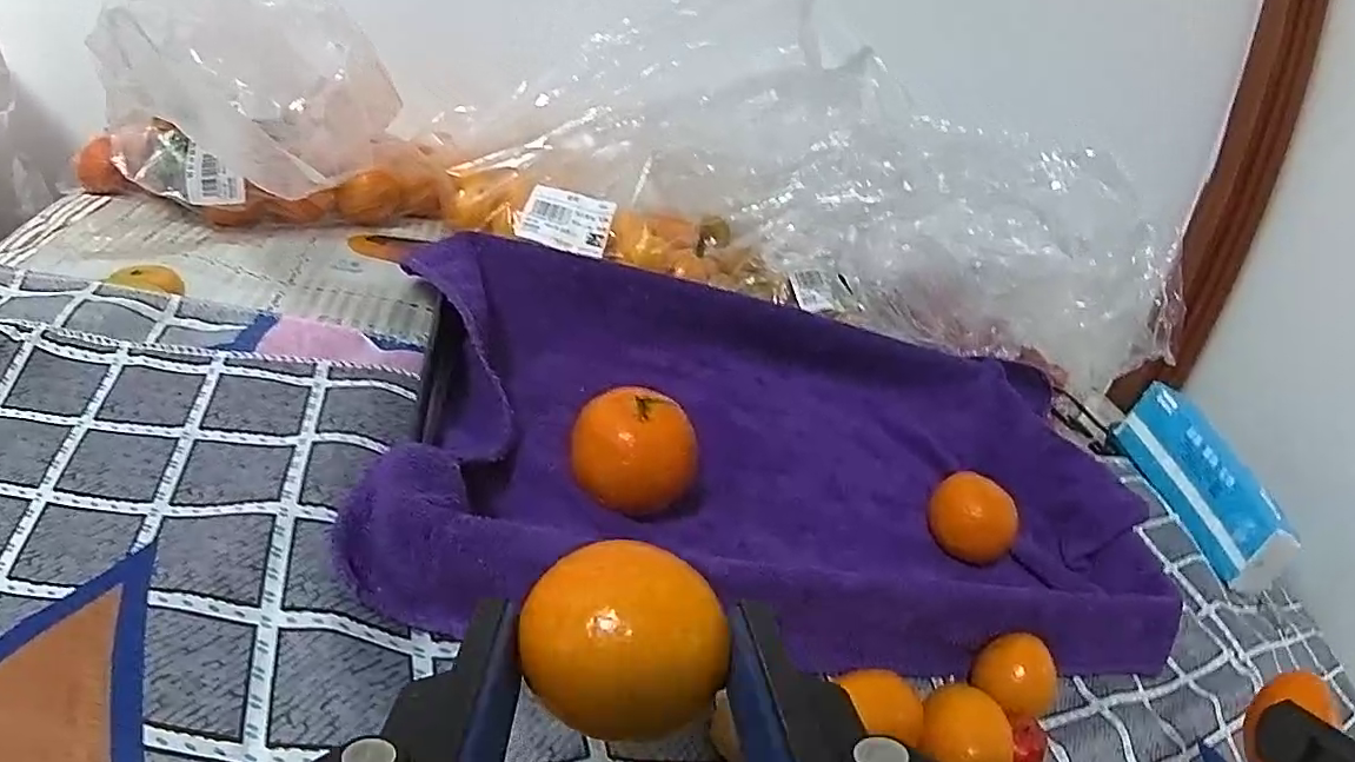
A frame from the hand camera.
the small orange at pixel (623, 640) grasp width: 3.3 cm
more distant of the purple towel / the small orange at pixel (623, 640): the purple towel
